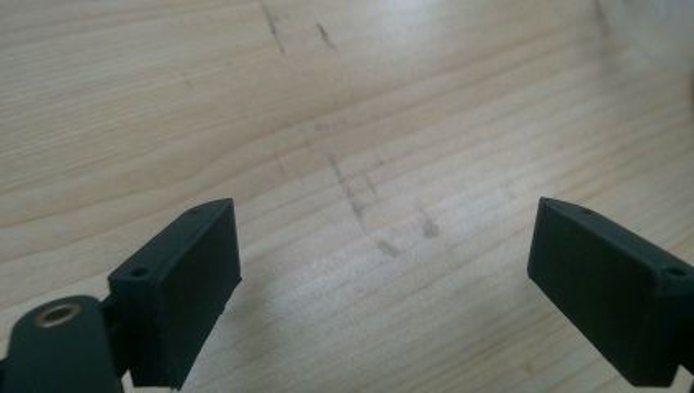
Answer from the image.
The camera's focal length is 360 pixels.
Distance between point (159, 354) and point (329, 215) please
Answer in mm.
Straight line: 77 millimeters.
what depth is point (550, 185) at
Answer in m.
It's 0.141 meters away.
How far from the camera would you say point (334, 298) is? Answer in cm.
12.0 centimeters, roughly.
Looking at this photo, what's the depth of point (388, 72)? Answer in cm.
Roughly 16.1 centimeters.
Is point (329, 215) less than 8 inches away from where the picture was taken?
Yes.
